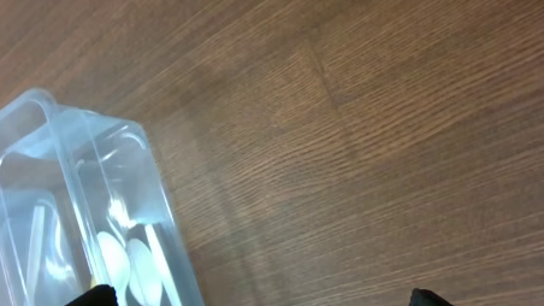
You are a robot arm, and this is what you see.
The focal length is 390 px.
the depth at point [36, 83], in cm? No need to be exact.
Point [36, 83] sits about 40 cm away.
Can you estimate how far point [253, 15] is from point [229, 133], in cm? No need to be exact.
Straight line: 9 cm.
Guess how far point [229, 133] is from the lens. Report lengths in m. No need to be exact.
It's 0.31 m away.
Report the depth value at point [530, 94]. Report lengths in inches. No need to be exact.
Approximately 9 in.
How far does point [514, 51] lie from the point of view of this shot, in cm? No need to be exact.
23 cm from the camera.
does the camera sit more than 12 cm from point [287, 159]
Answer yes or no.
Yes.
